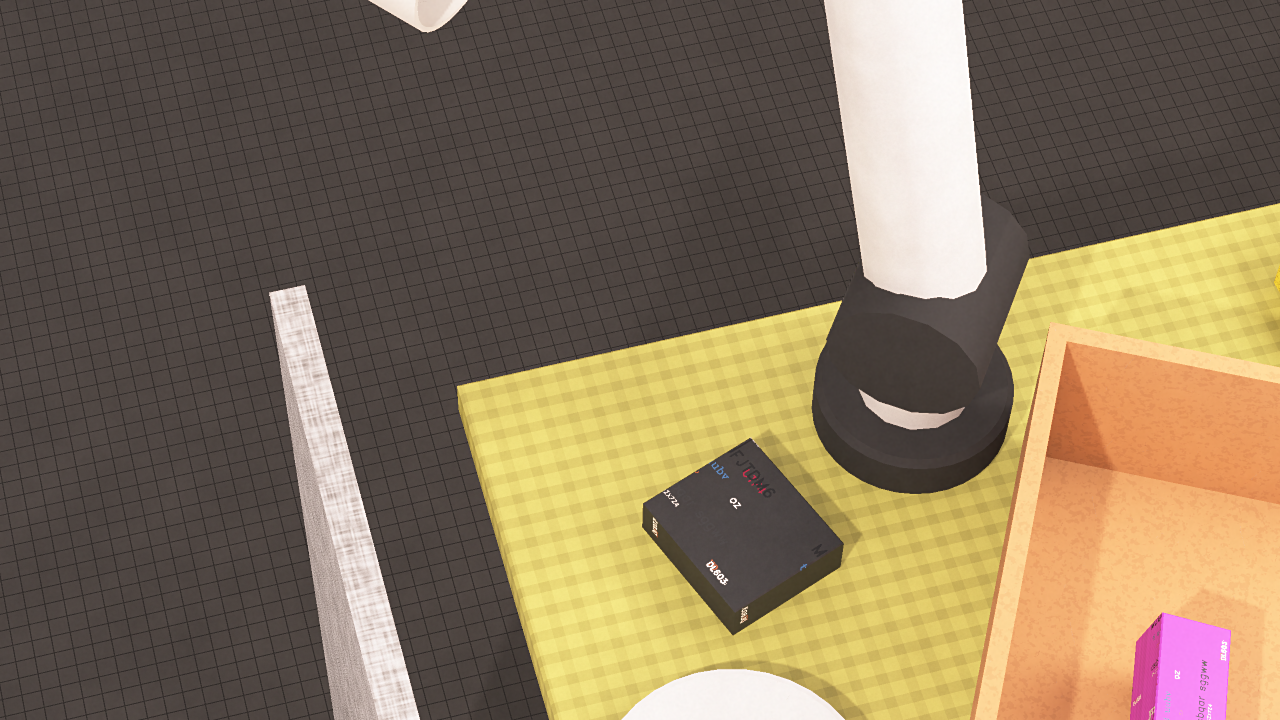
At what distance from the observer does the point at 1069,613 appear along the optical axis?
1.646 m

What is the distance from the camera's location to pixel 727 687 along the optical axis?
159.8 centimetres

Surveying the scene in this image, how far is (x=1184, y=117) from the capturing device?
2878 mm

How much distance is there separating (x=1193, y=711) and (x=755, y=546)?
257mm

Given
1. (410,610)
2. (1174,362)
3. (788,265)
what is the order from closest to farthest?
1. (1174,362)
2. (410,610)
3. (788,265)

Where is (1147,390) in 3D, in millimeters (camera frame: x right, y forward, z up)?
(280, 1627, -17)

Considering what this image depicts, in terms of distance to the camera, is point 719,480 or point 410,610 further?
point 410,610

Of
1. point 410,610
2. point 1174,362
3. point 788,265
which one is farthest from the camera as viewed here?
point 788,265

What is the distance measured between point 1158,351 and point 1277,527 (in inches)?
5.87

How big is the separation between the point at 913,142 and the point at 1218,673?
335mm

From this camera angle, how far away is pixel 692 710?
5.236 ft

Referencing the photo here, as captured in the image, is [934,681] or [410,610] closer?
[934,681]

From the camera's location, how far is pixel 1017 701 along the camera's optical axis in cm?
161.4

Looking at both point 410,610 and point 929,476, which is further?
point 410,610

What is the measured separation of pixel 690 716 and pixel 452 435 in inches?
42.84

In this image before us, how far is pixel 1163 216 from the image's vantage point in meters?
2.810

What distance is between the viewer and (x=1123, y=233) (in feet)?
9.179

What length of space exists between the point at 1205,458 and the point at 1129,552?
0.068 m

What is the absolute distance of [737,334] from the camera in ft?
5.747

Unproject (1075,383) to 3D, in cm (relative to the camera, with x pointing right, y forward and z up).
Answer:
(24.2, 163.7, -1.3)

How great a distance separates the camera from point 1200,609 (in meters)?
1.649

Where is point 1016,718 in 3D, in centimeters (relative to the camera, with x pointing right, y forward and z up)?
(20.6, 160.9, -19.6)

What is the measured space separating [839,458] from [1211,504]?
21.4cm
